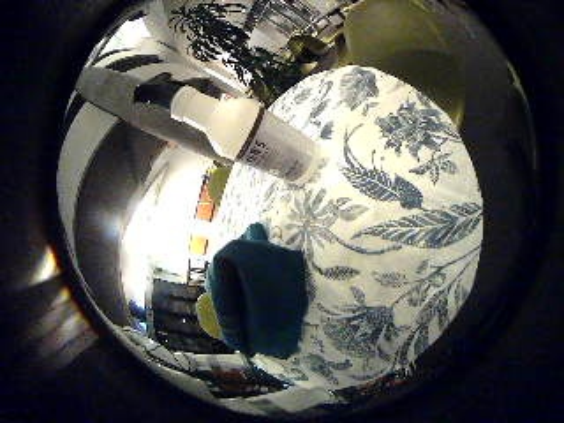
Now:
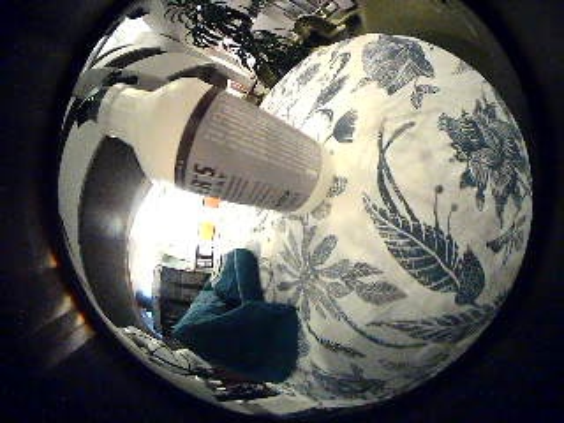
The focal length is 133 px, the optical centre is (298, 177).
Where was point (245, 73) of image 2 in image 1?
[241, 87]
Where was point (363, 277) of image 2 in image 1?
[343, 206]
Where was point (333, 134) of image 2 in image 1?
[321, 135]
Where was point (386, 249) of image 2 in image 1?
[352, 186]
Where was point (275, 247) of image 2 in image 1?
[284, 214]
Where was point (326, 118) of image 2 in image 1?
[316, 126]
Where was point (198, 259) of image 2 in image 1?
[190, 273]
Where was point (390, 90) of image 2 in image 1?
[352, 107]
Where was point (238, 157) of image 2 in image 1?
[276, 140]
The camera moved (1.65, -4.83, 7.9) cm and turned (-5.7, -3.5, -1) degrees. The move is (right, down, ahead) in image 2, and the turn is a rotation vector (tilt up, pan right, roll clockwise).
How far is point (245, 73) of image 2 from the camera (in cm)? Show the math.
Match in image 1: (241, 87)
Lens distortion: too large to triangulate
Depth by eye ≈ 345.7 cm
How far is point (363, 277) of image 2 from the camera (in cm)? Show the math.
Match in image 1: (343, 206)
Lens distortion: too large to triangulate
Depth by eye ≈ 7.0 cm
